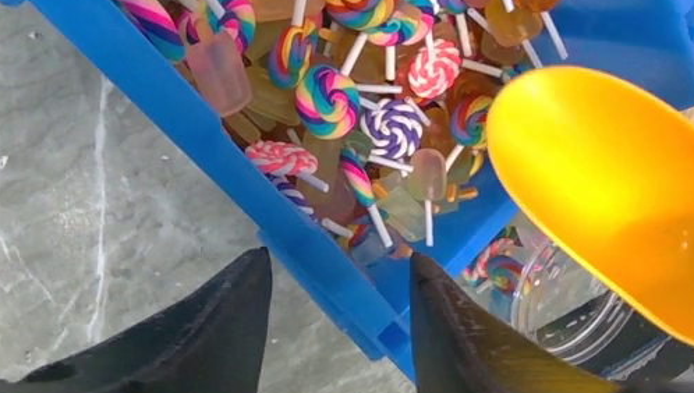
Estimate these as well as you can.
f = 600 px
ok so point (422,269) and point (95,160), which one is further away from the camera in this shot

Point (95,160)

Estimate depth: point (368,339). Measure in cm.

17.4 cm

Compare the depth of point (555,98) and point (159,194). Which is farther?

Point (159,194)

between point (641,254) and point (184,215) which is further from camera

Point (184,215)

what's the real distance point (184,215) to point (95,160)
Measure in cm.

4.2 cm

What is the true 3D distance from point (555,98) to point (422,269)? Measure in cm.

9.1 cm

